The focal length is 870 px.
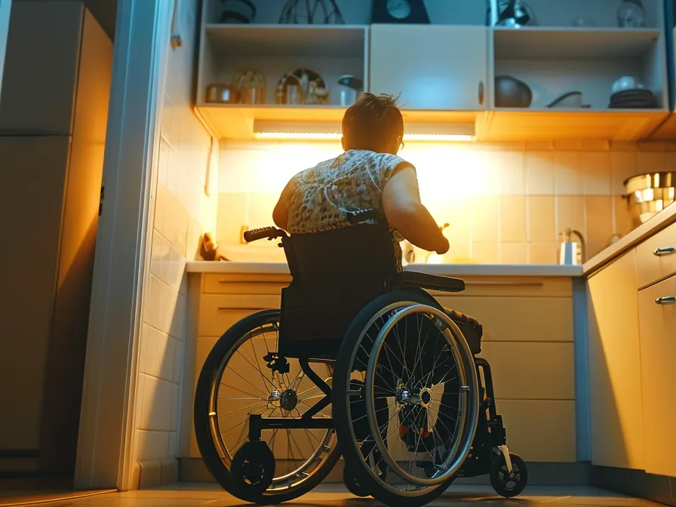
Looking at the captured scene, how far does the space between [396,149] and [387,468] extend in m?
0.84

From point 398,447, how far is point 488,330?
541 millimetres

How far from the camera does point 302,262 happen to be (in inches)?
80.1

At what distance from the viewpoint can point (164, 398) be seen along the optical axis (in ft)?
9.96

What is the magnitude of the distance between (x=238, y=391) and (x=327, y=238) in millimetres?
1274

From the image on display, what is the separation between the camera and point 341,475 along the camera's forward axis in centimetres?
314

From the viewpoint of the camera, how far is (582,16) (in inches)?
151

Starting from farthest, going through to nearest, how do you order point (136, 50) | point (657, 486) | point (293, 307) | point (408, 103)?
point (408, 103) → point (136, 50) → point (657, 486) → point (293, 307)

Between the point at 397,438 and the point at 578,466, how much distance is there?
714 mm

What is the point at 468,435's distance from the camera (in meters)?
2.01

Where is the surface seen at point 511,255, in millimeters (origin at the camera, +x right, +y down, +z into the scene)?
(741, 8, 3676)

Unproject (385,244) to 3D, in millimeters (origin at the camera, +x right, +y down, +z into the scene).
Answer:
(110, -20, 1974)

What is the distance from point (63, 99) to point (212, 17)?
824 millimetres

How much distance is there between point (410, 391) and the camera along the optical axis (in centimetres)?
190

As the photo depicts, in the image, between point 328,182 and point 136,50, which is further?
point 136,50

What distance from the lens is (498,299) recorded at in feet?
10.4

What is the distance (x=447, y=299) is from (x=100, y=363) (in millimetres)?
1270

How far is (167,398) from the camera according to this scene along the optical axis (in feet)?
10.1

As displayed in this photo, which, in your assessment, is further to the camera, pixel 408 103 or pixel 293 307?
pixel 408 103

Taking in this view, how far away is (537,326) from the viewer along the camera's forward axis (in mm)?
3153

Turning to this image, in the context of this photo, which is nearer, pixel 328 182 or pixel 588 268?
pixel 328 182

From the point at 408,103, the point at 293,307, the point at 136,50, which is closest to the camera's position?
the point at 293,307

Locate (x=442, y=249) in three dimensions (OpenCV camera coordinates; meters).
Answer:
(0.25, -0.01, 2.09)
